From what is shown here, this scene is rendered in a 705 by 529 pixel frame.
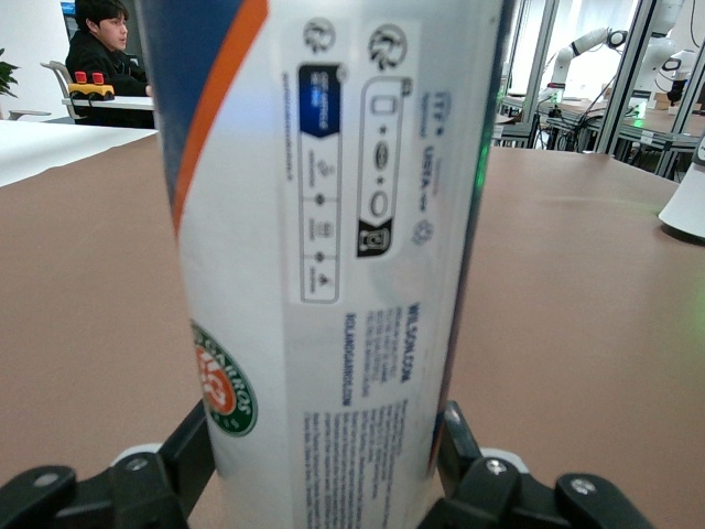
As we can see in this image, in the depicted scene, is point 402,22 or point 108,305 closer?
point 402,22

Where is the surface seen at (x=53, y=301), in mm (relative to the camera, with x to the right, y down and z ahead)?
(-242, 26, 339)

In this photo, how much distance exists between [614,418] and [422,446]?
20.4cm

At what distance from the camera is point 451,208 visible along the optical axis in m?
0.081

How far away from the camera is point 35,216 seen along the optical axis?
50.3 centimetres

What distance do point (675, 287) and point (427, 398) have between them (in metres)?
0.433

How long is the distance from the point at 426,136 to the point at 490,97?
0.016m

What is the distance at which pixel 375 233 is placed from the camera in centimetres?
7.5

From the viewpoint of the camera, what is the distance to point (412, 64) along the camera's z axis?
0.066 m

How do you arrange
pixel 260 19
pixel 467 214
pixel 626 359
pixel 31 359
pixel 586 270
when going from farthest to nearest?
1. pixel 586 270
2. pixel 626 359
3. pixel 31 359
4. pixel 467 214
5. pixel 260 19

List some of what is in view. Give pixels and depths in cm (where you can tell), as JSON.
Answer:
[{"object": "white desk", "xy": [44, 138], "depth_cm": 93.3}, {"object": "dark-clothed seated person", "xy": [97, 50]}]

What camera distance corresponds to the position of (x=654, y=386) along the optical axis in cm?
28.3

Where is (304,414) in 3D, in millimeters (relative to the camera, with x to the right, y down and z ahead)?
(-11, 32, 93)

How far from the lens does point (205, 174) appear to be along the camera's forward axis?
74 millimetres

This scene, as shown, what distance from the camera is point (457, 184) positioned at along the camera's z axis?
0.079 m

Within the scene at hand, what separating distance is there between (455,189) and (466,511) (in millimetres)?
65

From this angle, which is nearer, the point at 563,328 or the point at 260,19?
the point at 260,19

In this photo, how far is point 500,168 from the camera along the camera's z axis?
0.865 meters
